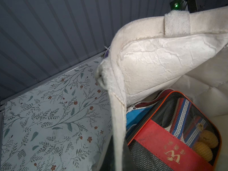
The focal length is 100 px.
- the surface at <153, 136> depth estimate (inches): 8
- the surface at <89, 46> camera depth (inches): 20
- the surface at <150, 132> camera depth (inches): 8
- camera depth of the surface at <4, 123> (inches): 16
